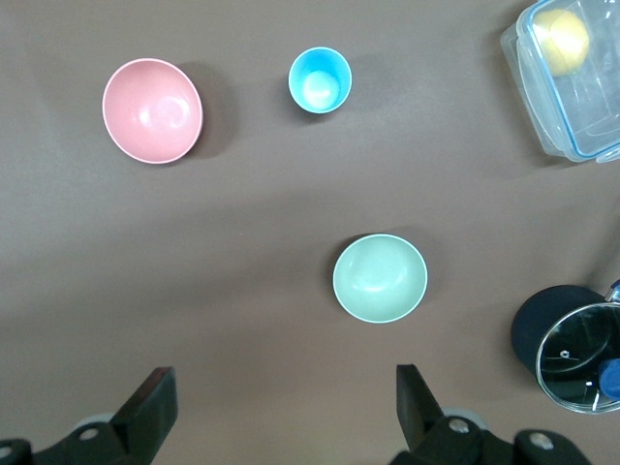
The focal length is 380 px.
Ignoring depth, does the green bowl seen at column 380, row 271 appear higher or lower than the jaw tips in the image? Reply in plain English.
The green bowl seen at column 380, row 271 is higher in the image.
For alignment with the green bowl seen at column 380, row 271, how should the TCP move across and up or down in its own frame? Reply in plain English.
The gripper should go 0.120 meters right and 0.047 meters down.
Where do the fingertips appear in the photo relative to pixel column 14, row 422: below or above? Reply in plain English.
The fingertips appear above pixel column 14, row 422 in the photo.
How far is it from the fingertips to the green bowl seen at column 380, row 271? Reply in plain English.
Around 0.434 meters, I'd say.
